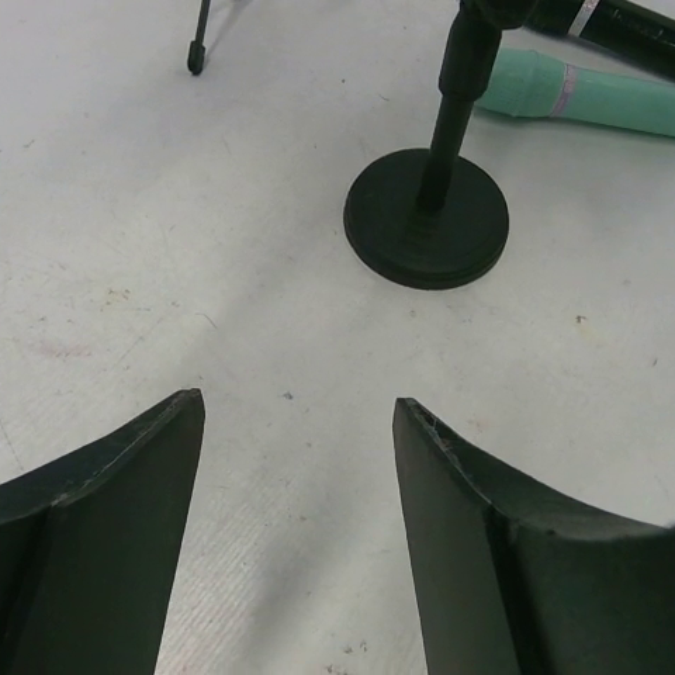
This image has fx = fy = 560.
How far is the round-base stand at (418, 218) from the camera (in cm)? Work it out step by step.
Actual size ~ 10.7 cm
Edges: (345, 202), (506, 238)
Size in the image = sqrt((506 - 345)**2 + (238 - 202)**2) = 165 px
Distance = focal length * actual size / size in the image = 560 * 10.7 / 165 = 36.3 cm
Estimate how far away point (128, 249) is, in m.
0.363
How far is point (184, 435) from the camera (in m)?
0.134
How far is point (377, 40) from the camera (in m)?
0.462
